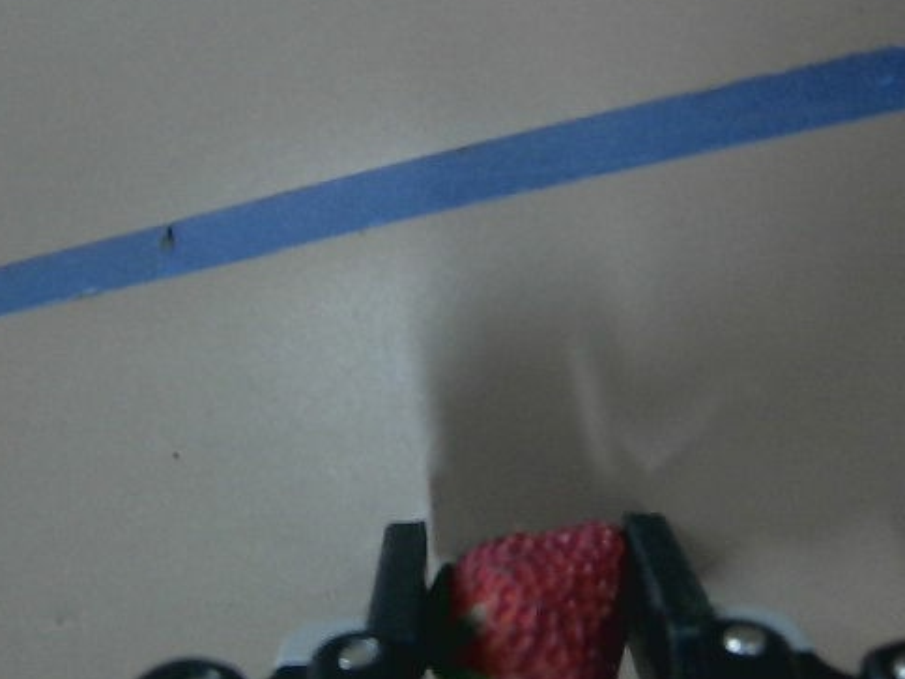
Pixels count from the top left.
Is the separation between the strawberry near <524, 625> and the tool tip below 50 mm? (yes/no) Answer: Yes
